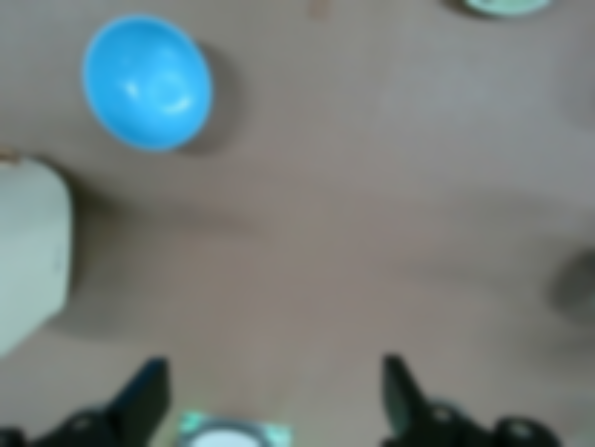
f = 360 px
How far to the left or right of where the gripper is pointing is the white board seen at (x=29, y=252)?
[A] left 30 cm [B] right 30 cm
[A]

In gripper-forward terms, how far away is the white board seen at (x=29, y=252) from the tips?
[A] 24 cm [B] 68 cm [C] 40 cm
[A]

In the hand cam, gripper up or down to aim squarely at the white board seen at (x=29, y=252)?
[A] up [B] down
[A]

